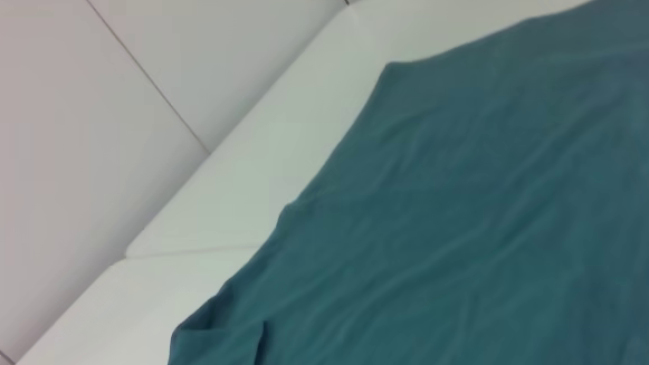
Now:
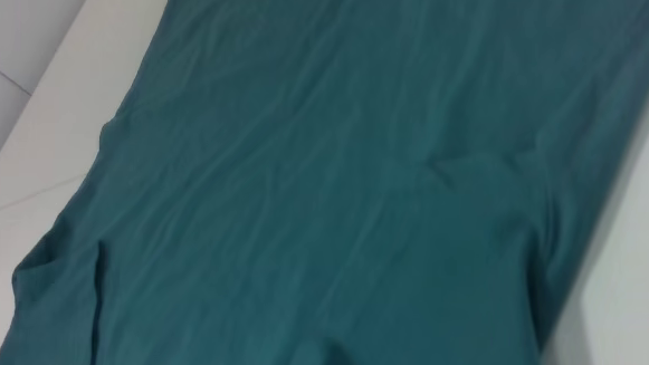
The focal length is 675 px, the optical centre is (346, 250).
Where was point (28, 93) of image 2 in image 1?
[208, 151]
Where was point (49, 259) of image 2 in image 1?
[209, 325]
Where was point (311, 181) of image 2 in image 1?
[515, 325]
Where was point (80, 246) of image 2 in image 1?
[244, 319]
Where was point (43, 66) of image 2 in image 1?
[226, 131]
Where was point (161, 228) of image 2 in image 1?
[333, 325]
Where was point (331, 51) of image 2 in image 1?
[548, 193]
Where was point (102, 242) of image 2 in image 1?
[267, 323]
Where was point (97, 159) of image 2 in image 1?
[273, 236]
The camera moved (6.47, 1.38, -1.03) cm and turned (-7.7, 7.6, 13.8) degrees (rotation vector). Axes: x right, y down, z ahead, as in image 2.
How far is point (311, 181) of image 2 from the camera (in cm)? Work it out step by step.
Match in image 1: (515, 325)
Lens distortion: small
With the camera's turn undone = (515, 325) rotated by (7.7, -7.6, -13.8) degrees = (425, 203)
Disparity in x = 425 − 311 = 114 px
Pixels from centre = 425 − 346 = 79 px
Depth = (focal length × move right − pixels from centre × move ahead) ÷ disparity = (675 × 6.47 − 79 × (-1.03)) ÷ 114 = (4367.25 − (-81.37)) ÷ 114 = 4448.62 ÷ 114 = 39.0 cm
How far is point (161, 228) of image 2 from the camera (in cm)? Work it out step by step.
Match in image 1: (333, 325)
Lens distortion: small
With the camera's turn undone = (333, 325) rotated by (7.7, -7.6, -13.8) degrees = (251, 247)
Disparity in x = 251 − 161 = 90 px
Pixels from centre = 251 − 346 = -95 px
Depth = (focal length × move right − pixels from centre × move ahead) ÷ disparity = (675 × 6.47 − (-95) × (-1.03)) ÷ 90 = (4367.25 − 97.85) ÷ 90 = 4269.4 ÷ 90 = 47.4 cm
